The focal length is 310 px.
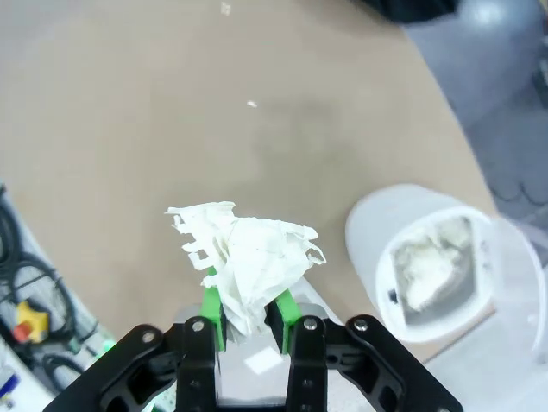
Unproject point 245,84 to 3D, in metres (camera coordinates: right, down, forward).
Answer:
(-0.033, -0.141, 0.347)

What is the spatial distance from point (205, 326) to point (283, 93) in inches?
11.94

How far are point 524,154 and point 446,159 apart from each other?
1.37 m

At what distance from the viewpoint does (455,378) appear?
118.7 centimetres

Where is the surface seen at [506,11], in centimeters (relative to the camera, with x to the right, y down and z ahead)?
(118.9, -100.8, 105.9)

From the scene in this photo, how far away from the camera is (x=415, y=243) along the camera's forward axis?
0.29 meters

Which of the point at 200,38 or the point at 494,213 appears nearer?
the point at 200,38

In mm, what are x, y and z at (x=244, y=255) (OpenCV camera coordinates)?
(-11, 19, 120)

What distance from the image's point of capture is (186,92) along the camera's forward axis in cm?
35.0

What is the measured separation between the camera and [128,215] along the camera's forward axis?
0.39 metres

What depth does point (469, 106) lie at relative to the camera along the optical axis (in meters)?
1.18

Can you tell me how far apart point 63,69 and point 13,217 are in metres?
0.41

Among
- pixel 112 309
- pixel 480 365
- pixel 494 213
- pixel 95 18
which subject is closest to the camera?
pixel 95 18

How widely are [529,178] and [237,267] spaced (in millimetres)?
1760

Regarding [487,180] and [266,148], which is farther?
[487,180]

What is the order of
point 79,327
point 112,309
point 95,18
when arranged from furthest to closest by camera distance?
point 79,327, point 112,309, point 95,18

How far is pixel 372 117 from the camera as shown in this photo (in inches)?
13.93

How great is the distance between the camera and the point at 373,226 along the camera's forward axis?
0.989 ft

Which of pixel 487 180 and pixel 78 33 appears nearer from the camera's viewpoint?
pixel 78 33

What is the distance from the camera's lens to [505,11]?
106.0 centimetres

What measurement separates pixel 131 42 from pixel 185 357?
38.6cm

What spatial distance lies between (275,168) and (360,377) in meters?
0.29

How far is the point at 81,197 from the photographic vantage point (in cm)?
38.0
